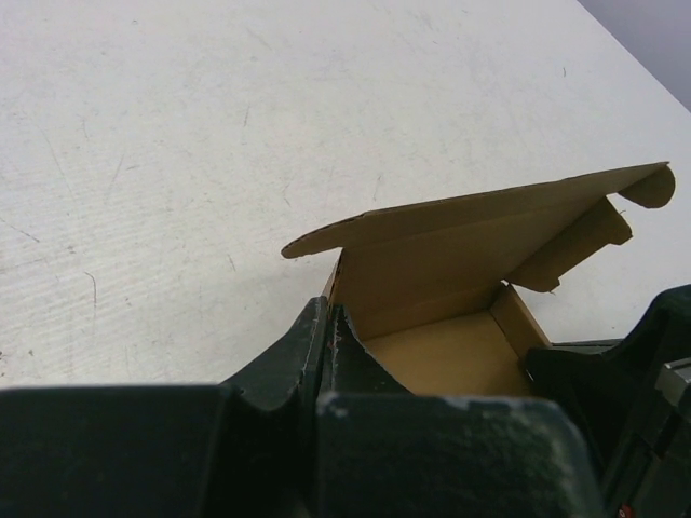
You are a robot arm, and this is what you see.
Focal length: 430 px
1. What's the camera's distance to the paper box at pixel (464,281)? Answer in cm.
21.1
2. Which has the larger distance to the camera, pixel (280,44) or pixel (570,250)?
pixel (280,44)
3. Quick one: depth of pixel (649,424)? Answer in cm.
12.5
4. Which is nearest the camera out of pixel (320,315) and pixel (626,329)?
pixel (320,315)
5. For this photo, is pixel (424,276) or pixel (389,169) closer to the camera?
pixel (424,276)
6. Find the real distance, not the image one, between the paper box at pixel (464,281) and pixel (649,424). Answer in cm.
10.0
